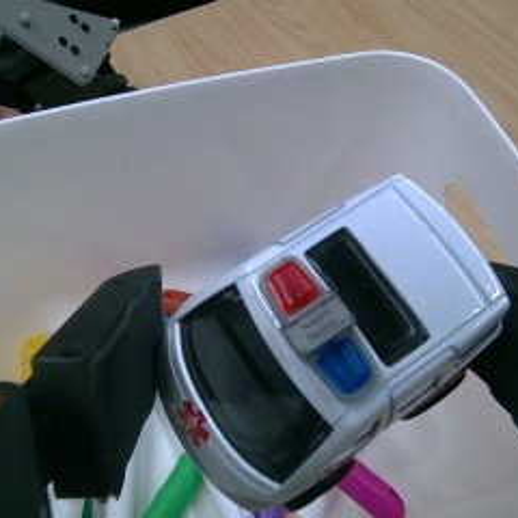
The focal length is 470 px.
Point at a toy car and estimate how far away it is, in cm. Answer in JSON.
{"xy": [331, 346], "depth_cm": 7.4}
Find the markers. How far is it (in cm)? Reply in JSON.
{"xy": [175, 491], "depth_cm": 23.4}
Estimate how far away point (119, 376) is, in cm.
7.3
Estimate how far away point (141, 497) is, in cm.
24.3
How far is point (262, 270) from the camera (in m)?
0.08
